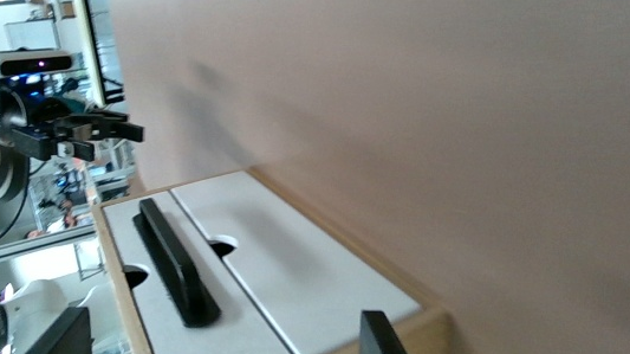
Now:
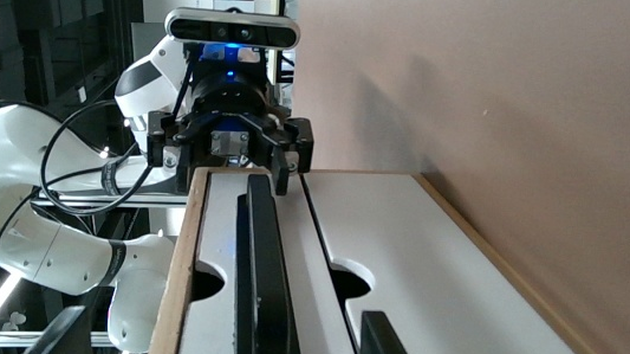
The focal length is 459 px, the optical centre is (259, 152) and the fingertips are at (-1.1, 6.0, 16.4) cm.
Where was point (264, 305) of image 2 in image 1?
[184, 267]
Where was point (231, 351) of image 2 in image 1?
[169, 302]
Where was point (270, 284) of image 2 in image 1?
[182, 257]
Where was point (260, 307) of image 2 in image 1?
[182, 269]
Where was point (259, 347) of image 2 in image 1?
[188, 288]
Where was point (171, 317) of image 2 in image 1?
[126, 298]
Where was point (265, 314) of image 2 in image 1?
[186, 271]
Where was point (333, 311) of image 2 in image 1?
[218, 265]
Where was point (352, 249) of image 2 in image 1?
[219, 228]
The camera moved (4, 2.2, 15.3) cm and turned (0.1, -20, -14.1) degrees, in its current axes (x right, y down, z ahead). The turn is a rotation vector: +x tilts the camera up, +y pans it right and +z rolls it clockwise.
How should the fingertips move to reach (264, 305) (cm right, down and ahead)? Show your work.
In image 1: (184, 267)
Lens distortion: small
Corrected for the turn = (184, 267) rotated by (-0.1, 20, 14.1) degrees = (318, 265)
Disparity in x = 318 − 264 = 54 px
Pixels from centre = 318 − 259 = 59 px
Depth = (focal length × move right − pixels from centre × move ahead) / disparity = (459 × 4 − 59 × 15.3) / 54 = (1836 − 902.7) / 54 = 933.3 / 54 = 17.3 cm
Right of the camera = (x − centre x) × depth / focal length = (264 − 259) × 17.3 / 459 = 0.2 cm
Down from the camera = (y − centre y) × depth / focal length = (305 − 152) × 17.3 / 459 = 5.8 cm
Offset = (right, down, depth) − fingertips = (0.2, 5.8, 17.3) − (-1.1, 6.0, 16.4) = (1.3, -0.2, 0.9) cm
Would closing now pinch that exact spot? maybe
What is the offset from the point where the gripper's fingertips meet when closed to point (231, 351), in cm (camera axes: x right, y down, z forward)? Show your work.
In image 1: (169, 302)
Lens distortion: small
Corrected for the turn = (169, 302) rotated by (-0.1, 20, 14.1) degrees = (296, 293)
Disparity in x = 296 − 231 = 65 px
Pixels from centre = 296 − 259 = 37 px
Depth = (focal length × move right − pixels from centre × move ahead) / disparity = (459 × 4 − 37 × 15.3) / 65 = (1836 − 566.1) / 65 = 1269.9 / 65 = 19.5 cm
Right of the camera = (x − centre x) × depth / focal length = (231 − 259) × 19.5 / 459 = -1.2 cm
Down from the camera = (y − centre y) × depth / focal length = (351 − 152) × 19.5 / 459 = 8.5 cm
Offset = (right, down, depth) − fingertips = (-1.2, 8.5, 19.5) − (-1.1, 6.0, 16.4) = (-0.1, 2.5, 3.1) cm
Would closing now pinch that exact spot? no
